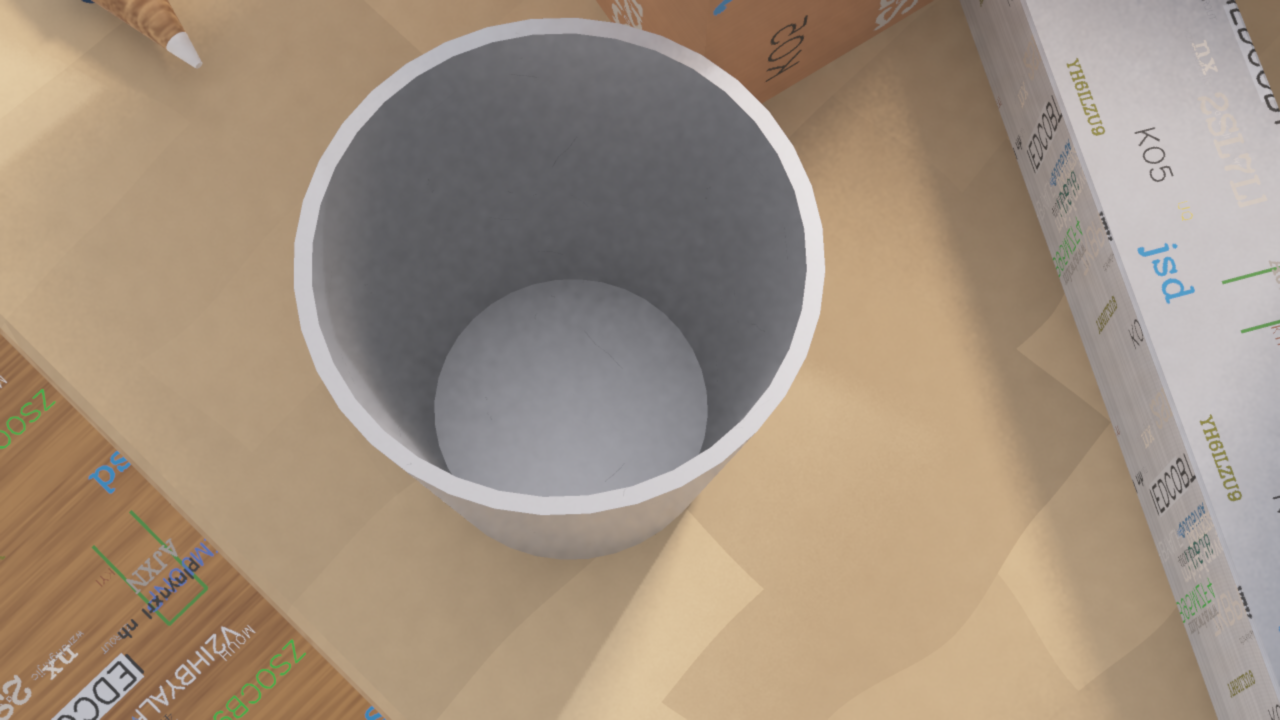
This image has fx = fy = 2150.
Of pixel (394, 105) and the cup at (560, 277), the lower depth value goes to pixel (394, 105).
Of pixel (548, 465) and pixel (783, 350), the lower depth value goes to pixel (783, 350).
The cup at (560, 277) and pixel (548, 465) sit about 4.1 cm from each other.
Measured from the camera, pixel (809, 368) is 45.0 cm away.
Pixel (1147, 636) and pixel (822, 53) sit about 14.0 cm from each other.
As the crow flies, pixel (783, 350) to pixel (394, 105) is 7.9 cm.
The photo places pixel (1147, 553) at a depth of 43.8 cm.
